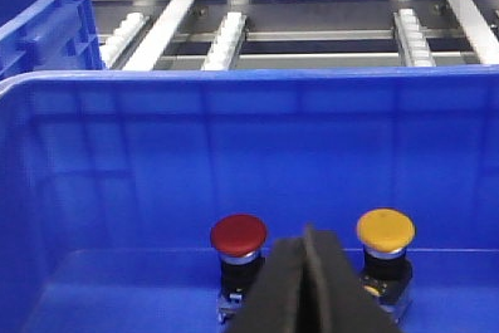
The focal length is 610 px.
[request] Which piece, left or right, would the red button at (239, 234) land in if the picture were sliced top to bottom at a point between the yellow cap at (385, 230) and the red button at (239, 234)?
[reply] left
[request] Poking the yellow cap at (385, 230) so it moves away from the image's vertical centre line: right or left side?
[reply] left
